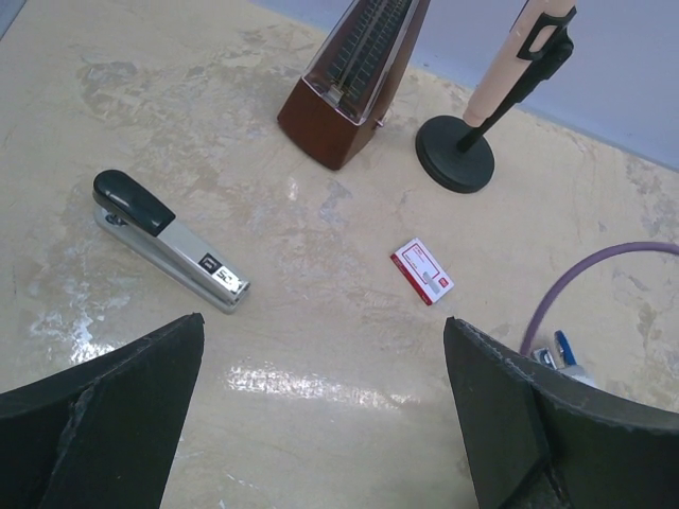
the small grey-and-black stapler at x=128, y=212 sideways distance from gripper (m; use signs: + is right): -0.158
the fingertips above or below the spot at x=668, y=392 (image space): above
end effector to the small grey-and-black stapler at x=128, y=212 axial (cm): 15.7
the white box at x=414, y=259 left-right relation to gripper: right
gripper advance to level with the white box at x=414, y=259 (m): 0.219
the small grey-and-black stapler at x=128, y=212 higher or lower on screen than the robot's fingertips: higher
